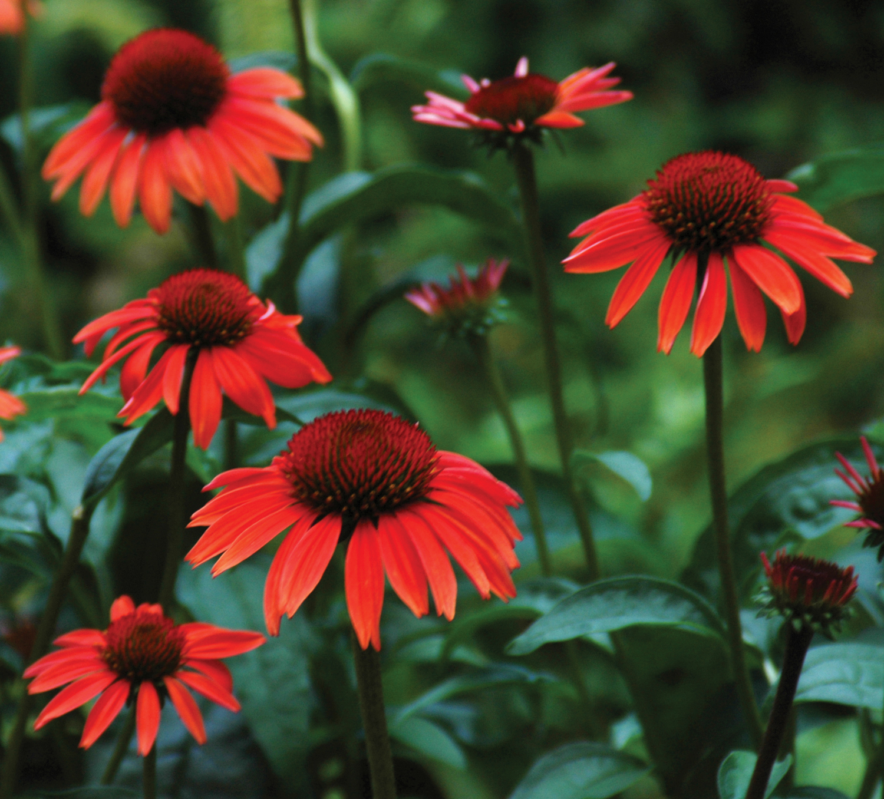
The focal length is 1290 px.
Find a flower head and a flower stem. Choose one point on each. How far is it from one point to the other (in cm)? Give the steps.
Flower head: pixel (366, 514), depth ~ 31.1 cm
Flower stem: pixel (549, 343), depth ~ 38.5 cm
Difference across the image ~ 6.7 cm
Depth difference = 38.5 - 31.1 = 7.4 cm
Distance = sqrt(difference across the image**2 + depth difference**2) = sqrt(6.7**2 + 7.4**2) = 10.0 cm
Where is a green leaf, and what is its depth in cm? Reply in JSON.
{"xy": [622, 613], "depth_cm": 33.4}
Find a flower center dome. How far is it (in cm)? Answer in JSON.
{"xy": [359, 463], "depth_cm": 30.5}
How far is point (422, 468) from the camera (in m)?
0.32
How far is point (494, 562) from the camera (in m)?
0.30
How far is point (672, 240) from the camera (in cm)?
33.5
